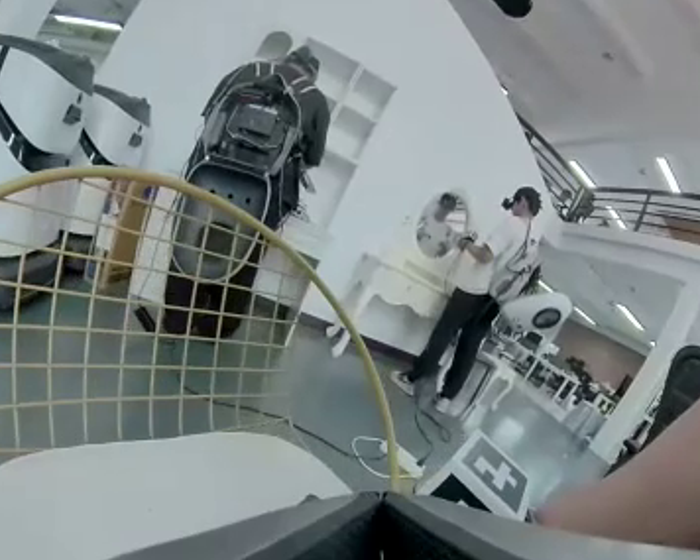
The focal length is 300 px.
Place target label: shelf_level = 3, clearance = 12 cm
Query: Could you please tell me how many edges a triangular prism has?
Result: A triangular prism has nine edges.
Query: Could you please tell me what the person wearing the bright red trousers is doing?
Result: Nobody here is wearing bright red trousers; the standing person in the light top has black ones.
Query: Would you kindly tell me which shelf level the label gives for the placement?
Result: The label gives shelf level 3.
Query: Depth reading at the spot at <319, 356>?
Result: 1.83 metres.
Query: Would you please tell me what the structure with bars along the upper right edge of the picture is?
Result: A dark railing
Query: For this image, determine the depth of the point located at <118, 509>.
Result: 0.20 metres.
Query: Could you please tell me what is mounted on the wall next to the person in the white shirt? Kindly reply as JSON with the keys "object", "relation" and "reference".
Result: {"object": "oval mirror", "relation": "next to", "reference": "person in the white shirt"}
